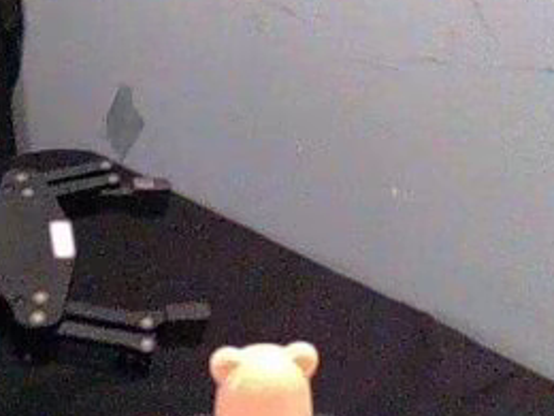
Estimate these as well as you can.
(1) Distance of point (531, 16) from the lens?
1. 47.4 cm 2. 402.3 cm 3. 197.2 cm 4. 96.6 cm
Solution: 1
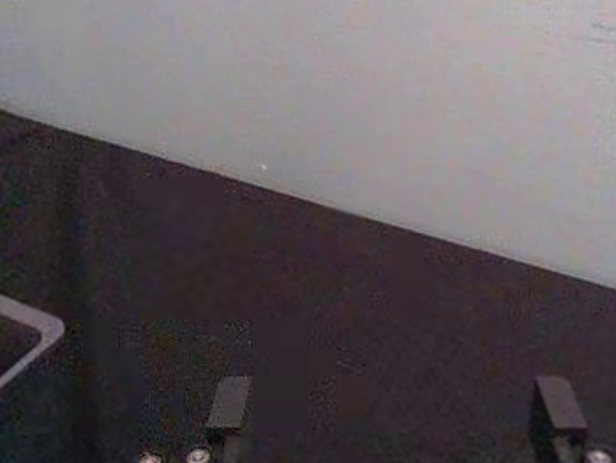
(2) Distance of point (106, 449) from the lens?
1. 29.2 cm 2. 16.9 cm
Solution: 1
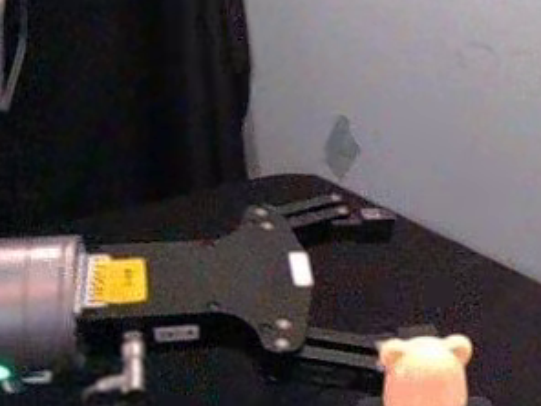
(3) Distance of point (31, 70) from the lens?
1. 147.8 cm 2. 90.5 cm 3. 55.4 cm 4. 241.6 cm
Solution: 2
